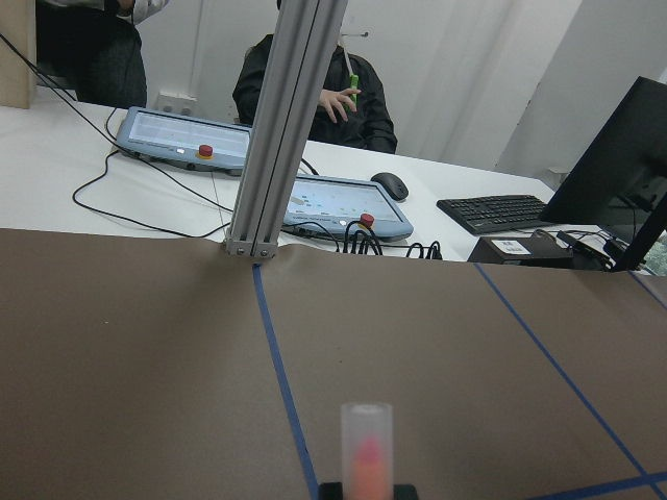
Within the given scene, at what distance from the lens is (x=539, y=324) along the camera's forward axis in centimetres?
74.1

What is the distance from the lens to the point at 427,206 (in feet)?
4.059

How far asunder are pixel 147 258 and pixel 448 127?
230.5 cm

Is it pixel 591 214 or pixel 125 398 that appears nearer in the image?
pixel 125 398

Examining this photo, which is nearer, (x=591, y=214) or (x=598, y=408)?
(x=598, y=408)

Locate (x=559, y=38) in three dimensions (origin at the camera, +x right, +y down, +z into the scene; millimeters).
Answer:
(964, -916, 2063)

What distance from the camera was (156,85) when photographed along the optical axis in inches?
92.45

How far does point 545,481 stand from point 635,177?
795 millimetres

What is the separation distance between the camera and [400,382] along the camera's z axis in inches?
21.72

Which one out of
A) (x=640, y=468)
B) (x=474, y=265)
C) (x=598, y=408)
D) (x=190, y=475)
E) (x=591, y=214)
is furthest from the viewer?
(x=591, y=214)

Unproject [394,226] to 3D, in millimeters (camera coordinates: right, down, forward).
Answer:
(129, -54, 1027)

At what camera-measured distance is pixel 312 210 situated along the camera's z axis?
0.982 m

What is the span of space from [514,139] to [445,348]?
6.377 ft

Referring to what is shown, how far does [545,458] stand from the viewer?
1.717 feet

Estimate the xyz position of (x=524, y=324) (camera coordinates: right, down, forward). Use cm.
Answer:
(28.8, 10.9, 72.9)

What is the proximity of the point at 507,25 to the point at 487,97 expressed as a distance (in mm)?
330

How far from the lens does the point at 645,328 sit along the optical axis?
0.831 metres

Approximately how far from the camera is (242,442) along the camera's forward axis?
1.419 feet

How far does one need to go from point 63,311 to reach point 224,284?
0.582 feet

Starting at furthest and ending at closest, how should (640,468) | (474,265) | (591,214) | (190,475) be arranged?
(591,214), (474,265), (640,468), (190,475)

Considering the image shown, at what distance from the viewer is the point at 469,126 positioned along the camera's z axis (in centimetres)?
250.8

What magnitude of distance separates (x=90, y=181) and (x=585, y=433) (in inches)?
34.62

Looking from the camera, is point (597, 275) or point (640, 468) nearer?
point (640, 468)
